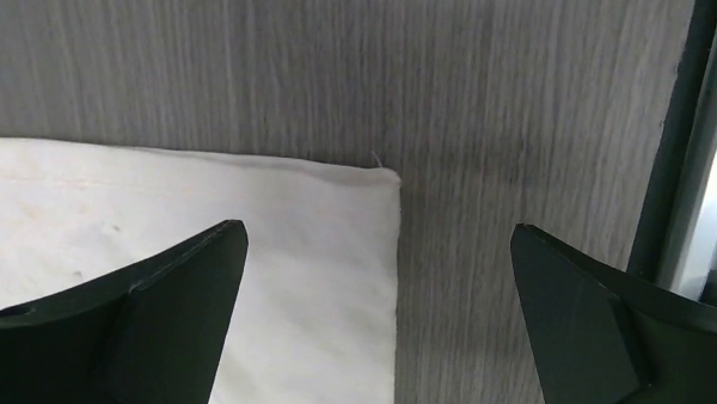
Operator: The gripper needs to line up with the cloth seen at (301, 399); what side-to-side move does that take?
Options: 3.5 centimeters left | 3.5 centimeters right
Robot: 3.5 centimeters left
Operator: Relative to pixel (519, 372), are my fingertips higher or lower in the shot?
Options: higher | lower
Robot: higher
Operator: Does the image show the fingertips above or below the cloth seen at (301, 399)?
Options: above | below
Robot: above
